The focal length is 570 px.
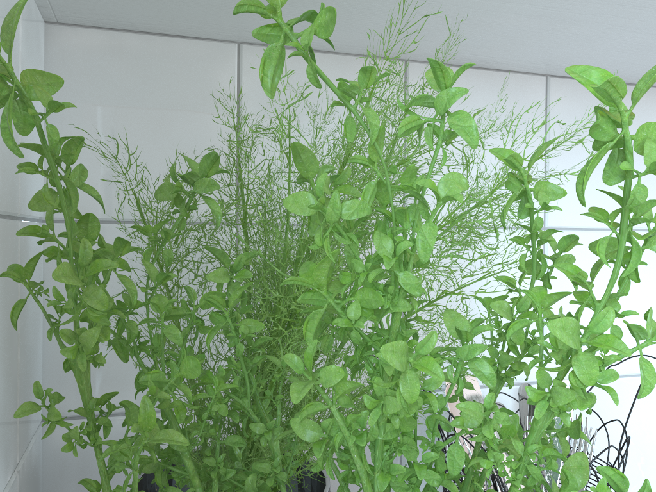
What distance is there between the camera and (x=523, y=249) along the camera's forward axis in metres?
0.68

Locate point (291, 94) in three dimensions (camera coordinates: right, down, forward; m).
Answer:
(-0.02, -0.15, 0.59)

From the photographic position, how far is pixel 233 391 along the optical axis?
216 millimetres

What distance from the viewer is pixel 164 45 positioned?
0.56 meters

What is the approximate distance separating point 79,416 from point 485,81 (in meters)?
0.56

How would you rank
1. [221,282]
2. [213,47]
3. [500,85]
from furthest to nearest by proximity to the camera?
[500,85] > [213,47] > [221,282]

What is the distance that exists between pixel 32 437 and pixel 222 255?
36 cm

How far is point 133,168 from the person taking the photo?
55 centimetres

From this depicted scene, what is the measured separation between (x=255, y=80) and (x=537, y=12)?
27 cm

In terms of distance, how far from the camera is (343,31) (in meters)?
0.55

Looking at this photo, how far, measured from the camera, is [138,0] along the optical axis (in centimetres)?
48

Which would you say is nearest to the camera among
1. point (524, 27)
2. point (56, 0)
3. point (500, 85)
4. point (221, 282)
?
point (221, 282)

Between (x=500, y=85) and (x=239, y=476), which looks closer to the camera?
(x=239, y=476)

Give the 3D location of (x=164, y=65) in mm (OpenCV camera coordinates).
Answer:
(-144, -172, 558)

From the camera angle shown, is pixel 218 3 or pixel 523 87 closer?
pixel 218 3

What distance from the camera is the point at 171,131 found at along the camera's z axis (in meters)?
0.56

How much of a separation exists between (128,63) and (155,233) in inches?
15.9

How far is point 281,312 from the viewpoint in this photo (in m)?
0.38

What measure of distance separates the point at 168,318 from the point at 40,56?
404 millimetres

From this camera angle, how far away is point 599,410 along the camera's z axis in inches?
28.0

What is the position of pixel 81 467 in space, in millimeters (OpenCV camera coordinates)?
(-218, 217, 541)

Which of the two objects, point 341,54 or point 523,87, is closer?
point 341,54

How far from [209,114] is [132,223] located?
133 mm
